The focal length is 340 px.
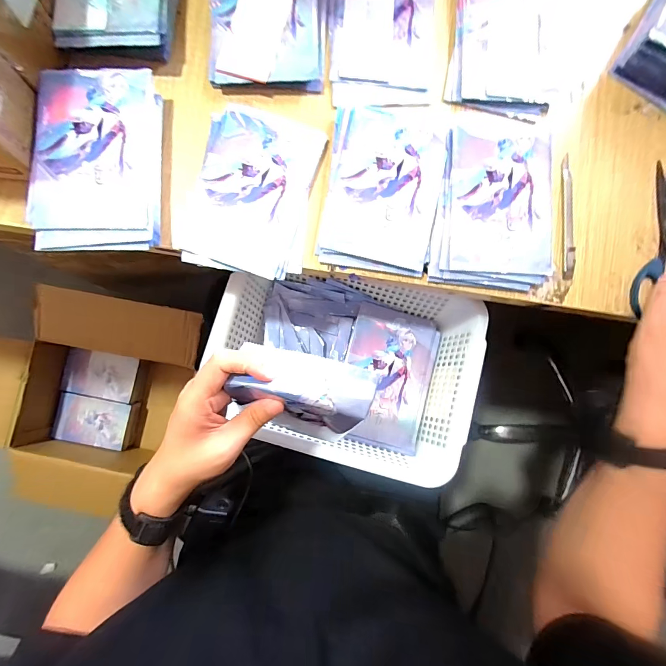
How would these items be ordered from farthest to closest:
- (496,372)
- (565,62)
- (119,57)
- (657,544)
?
1. (496,372)
2. (565,62)
3. (119,57)
4. (657,544)

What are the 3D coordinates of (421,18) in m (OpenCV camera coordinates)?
(0.106, -0.382, 0.447)

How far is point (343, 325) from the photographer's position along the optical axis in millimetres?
543

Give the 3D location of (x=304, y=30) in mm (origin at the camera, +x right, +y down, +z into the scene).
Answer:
(-35, -354, 424)

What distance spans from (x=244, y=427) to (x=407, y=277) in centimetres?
24.7

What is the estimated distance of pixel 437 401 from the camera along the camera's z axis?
19.48 inches

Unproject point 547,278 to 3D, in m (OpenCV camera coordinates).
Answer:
(0.253, -0.062, 0.422)

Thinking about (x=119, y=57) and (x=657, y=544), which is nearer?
(x=657, y=544)

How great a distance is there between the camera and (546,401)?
108.1cm

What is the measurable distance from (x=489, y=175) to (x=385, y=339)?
24.2cm

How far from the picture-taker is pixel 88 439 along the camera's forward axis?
97.8cm

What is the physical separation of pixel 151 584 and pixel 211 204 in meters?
0.401

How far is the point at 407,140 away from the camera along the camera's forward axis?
410 mm

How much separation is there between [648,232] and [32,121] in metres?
0.721

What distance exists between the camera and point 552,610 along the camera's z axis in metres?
0.370

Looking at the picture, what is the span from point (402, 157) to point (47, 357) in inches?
41.18

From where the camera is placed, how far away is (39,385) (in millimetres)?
901

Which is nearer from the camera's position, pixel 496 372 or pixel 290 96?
pixel 290 96

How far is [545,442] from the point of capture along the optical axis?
3.518 feet

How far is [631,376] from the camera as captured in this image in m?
0.341

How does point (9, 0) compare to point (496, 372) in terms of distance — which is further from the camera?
point (496, 372)

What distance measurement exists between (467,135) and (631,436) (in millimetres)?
361

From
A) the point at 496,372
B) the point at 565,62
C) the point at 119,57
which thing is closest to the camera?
the point at 119,57
